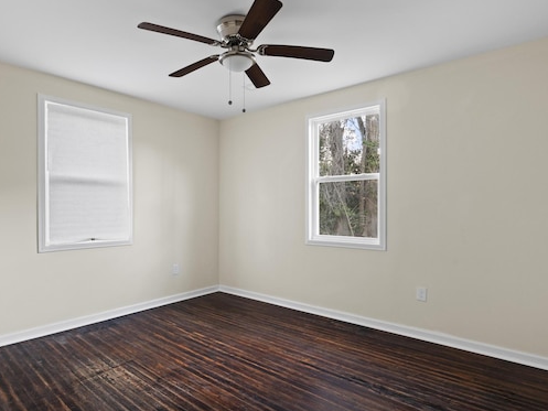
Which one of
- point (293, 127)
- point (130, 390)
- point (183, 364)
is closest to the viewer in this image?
point (130, 390)

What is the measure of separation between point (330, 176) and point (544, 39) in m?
2.10

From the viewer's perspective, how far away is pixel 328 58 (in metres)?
2.29

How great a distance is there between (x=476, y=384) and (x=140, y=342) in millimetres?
2683

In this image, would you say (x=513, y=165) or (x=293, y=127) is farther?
(x=293, y=127)

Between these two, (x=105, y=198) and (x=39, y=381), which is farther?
(x=105, y=198)

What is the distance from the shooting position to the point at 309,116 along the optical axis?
4045mm

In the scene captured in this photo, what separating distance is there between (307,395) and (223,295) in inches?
103

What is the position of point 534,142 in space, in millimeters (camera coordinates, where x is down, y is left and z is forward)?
(-484, -1996, 2751)

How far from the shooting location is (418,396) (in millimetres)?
2260

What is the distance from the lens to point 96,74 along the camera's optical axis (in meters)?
3.22

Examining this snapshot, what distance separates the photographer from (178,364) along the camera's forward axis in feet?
8.68

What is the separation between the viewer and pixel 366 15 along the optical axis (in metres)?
2.35

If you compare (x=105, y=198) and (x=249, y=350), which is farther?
(x=105, y=198)

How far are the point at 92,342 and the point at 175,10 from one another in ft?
9.30

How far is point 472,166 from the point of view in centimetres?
301

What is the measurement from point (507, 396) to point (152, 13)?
135 inches

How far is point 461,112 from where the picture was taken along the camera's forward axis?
10.0ft

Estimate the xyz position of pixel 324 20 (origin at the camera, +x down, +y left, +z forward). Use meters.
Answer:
(-1.28, -0.35, 2.40)

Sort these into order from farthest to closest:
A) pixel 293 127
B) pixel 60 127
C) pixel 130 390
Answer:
pixel 293 127 → pixel 60 127 → pixel 130 390

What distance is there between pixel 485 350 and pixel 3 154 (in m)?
4.47

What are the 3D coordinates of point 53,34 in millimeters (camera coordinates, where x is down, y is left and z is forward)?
(-1273, 1646, 2477)

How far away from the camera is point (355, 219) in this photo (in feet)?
12.5
